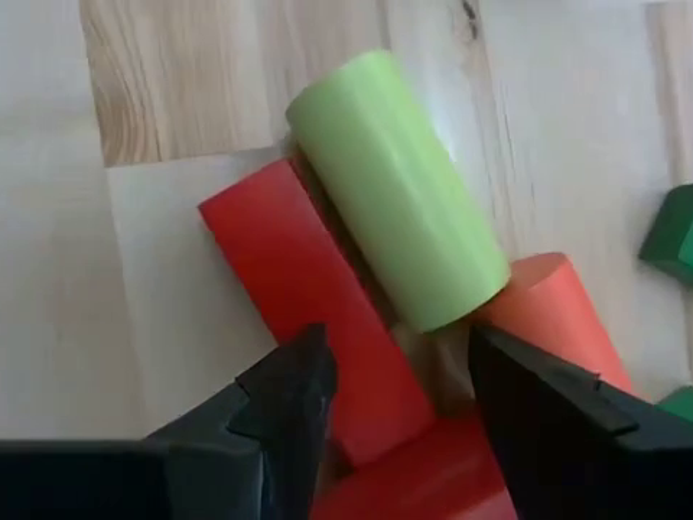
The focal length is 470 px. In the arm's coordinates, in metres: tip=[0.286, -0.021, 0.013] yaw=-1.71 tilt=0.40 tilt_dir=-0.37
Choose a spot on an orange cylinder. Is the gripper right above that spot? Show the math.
Orange cylinder: at (542, 309)
Spot straight below the gripper: (403, 340)
Error right in the picture ≈ 0.029 m
Error up in the picture ≈ 0.008 m
Picture right, in the arm's axes = (cos(yaw), sin(yaw)) = (cos(-1.71), sin(-1.71)) = (-0.139, -0.990)
Picture up, in the arm's axes = (-sin(yaw), cos(yaw)) = (0.990, -0.139)
Move = error right * picture right + error up * picture up = 0.029 * (-0.139, -0.990) + 0.008 * (0.990, -0.139) = (0.004, -0.030) m
Target = tip + move = (0.286, -0.021) + (0.004, -0.030) = (0.290, -0.051) m
Distance to move = sqrt(0.004^2 + (-0.030)^2) = 0.030 m
Lined up (within 0.02 m)? 0.030 >= 0.02, so no
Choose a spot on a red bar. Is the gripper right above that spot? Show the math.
Red bar: at (285, 257)
Spot straight below the gripper: (403, 340)
Error right in the picture ≈ -0.028 m
Error up in the picture ≈ 0.020 m
Picture right, in the arm's axes = (cos(yaw), sin(yaw)) = (cos(-1.71), sin(-1.71)) = (-0.139, -0.990)
Picture up, in the arm's axes = (-sin(yaw), cos(yaw)) = (0.990, -0.139)
Move = error right * picture right + error up * picture up = -0.028 * (-0.139, -0.990) + 0.020 * (0.990, -0.139) = (0.024, 0.025) m
Target = tip + move = (0.286, -0.021) + (0.024, 0.025) = (0.310, 0.004) m
Distance to move = sqrt(0.024^2 + 0.025^2) = 0.035 m
Lined up (within 0.02 m)? 0.035 >= 0.02, so no
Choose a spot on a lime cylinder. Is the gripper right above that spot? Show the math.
Lime cylinder: at (371, 145)
Spot straight below the gripper: (403, 340)
Error right in the picture ≈ -0.009 m
Error up in the picture ≈ 0.043 m
Picture right, in the arm's axes = (cos(yaw), sin(yaw)) = (cos(-1.71), sin(-1.71)) = (-0.139, -0.990)
Picture up, in the arm's axes = (-sin(yaw), cos(yaw)) = (0.990, -0.139)
Move = error right * picture right + error up * picture up = -0.009 * (-0.139, -0.990) + 0.043 * (0.990, -0.139) = (0.044, 0.003) m
Target = tip + move = (0.286, -0.021) + (0.044, 0.003) = (0.330, -0.018) m
Distance to move = sqrt(0.044^2 + 0.003^2) = 0.044 m
Lined up (within 0.02 m)? 0.044 >= 0.02, so no
